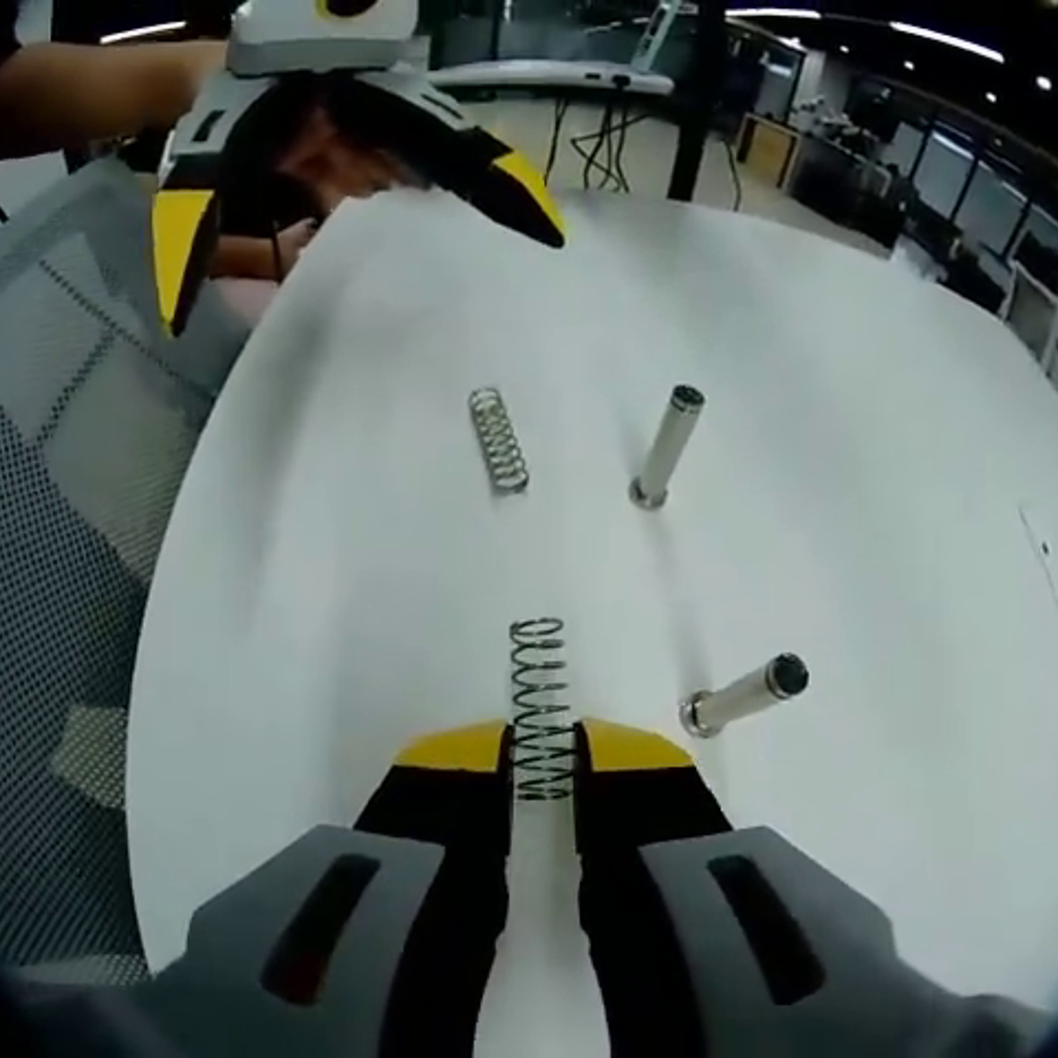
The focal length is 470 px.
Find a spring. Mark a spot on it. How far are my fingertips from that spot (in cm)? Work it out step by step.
Where the fingertips would meet: at (541, 732), depth ≈ 12.5 cm
Spring: at (541, 715), depth ≈ 14.3 cm
Forward = object depth - fingertip depth = 14.3 - 12.5 = 1.8 cm
Right of the fingertips ≈ 0.0 cm
Down from the fingertips ≈ 0.2 cm
Distance = √(forward² + right² + down²) = √(1.8² + 0.0² + 0.2²) = 1.8 cm
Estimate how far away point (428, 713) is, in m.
0.142
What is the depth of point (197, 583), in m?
0.159
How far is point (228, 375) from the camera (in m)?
0.238
